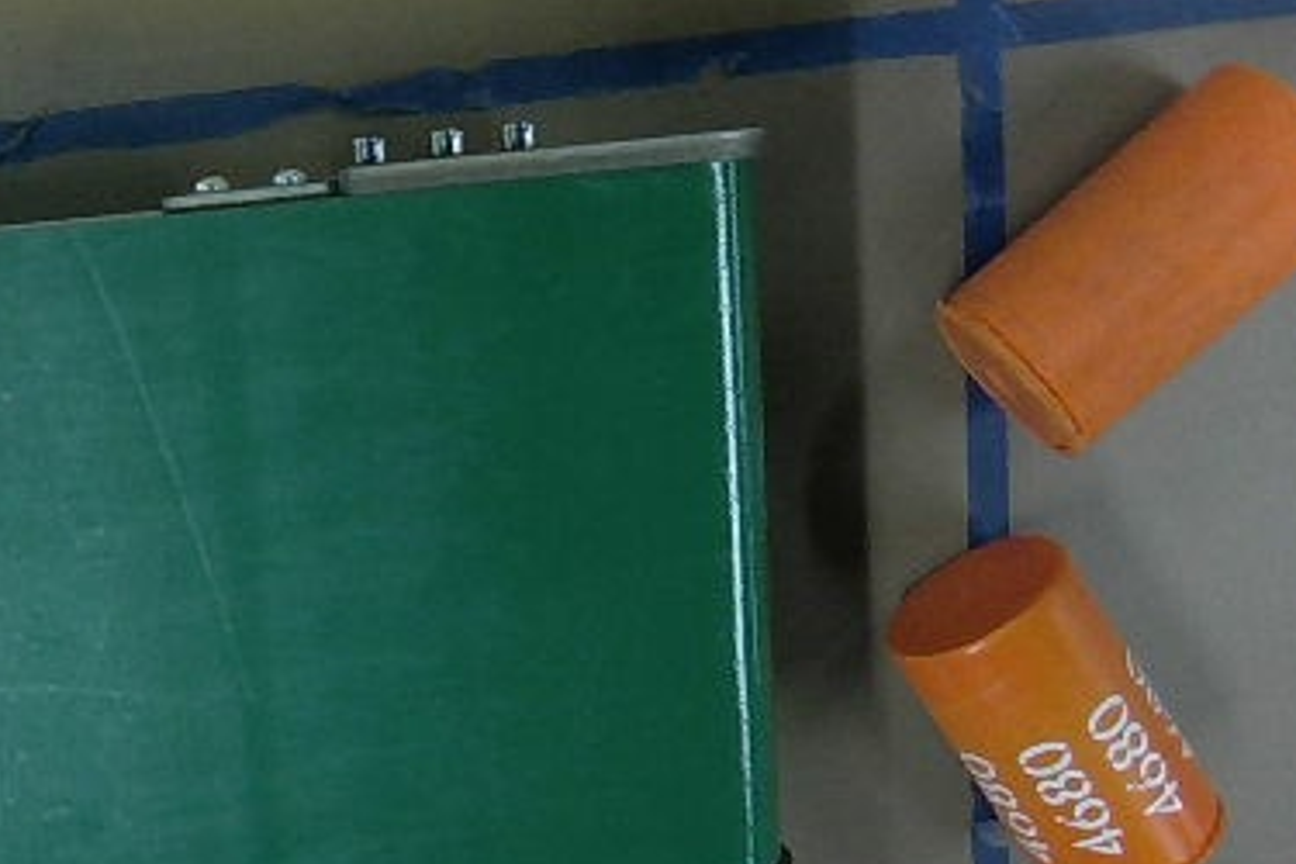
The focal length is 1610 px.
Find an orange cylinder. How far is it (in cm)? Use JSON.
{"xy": [1003, 637], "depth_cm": 35.9}
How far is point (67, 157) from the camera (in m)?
0.364
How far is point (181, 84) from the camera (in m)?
0.360
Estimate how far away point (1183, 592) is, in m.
0.403
